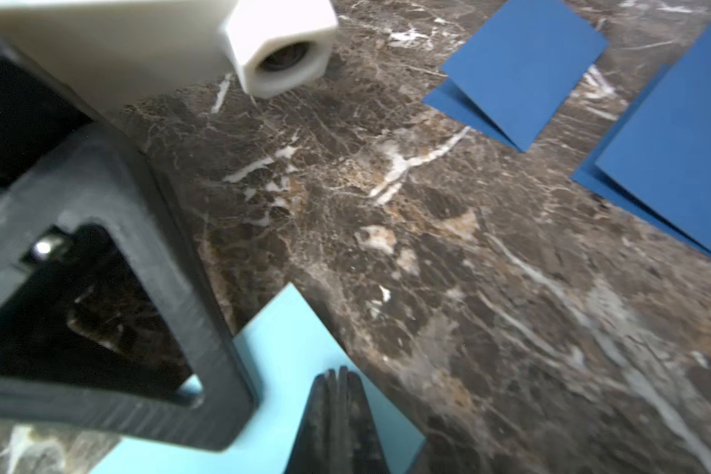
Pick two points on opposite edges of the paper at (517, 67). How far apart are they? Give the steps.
Real size ≈ 6.0 cm
Edge pixels: (474, 34), (562, 102)
Apparent size = √((562 - 474)² + (102 - 34)²) = 111 px
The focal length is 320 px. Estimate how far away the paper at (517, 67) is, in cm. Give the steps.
Depth = focal length × real size / apparent size = 320 × 6.0 / 111 = 17.3 cm
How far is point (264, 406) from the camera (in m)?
0.10
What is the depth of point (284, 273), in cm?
12.7
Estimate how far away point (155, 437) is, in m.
0.07
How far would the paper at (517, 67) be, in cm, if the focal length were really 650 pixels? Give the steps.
Depth = focal length × real size / apparent size = 650 × 6.0 / 111 = 35.1 cm
